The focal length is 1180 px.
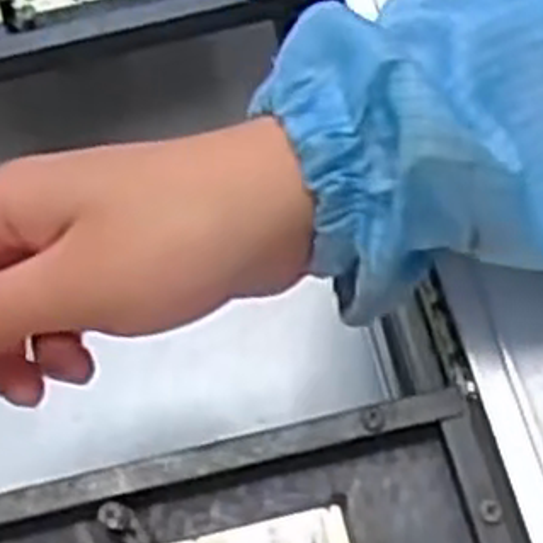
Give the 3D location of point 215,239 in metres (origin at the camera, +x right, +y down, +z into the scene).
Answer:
(-0.016, -0.009, 0.327)

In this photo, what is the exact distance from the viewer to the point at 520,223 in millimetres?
336

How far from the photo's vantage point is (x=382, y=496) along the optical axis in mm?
376

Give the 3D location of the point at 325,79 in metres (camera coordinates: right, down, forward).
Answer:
(0.016, -0.056, 0.338)

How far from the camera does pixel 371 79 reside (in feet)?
1.06

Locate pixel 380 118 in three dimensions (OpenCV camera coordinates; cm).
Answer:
(3.0, -4.3, 32.8)

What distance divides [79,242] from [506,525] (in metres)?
0.15

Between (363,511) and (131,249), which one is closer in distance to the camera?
(131,249)

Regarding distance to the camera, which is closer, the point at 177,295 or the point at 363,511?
the point at 177,295

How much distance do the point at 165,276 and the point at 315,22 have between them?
0.09m

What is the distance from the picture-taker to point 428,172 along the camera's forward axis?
0.32 m

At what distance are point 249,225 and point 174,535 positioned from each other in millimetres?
109

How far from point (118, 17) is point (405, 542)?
21.9 cm

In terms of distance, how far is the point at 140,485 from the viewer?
0.37 meters

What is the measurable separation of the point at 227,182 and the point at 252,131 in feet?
0.07

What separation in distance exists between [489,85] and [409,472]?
0.407 feet

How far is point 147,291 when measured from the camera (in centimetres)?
32.8

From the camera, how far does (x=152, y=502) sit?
37.4cm

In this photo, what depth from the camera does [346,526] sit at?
0.37 m

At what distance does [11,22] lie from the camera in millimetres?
452
